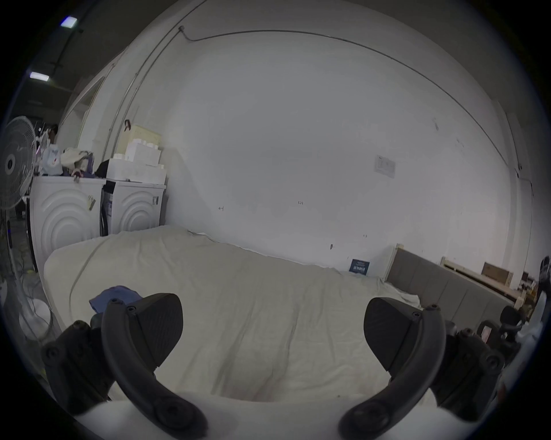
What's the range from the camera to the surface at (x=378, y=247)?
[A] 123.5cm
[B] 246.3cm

[A] 123.5cm

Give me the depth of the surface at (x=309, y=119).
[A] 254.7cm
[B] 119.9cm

[B] 119.9cm

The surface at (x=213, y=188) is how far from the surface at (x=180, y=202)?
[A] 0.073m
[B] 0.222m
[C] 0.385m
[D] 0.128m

[C] 0.385m

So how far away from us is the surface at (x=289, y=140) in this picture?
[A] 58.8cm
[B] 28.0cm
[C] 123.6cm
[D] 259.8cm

[C] 123.6cm

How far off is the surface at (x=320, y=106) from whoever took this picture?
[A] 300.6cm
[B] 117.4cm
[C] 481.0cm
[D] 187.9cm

[B] 117.4cm

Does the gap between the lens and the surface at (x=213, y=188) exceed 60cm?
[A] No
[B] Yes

[B] Yes

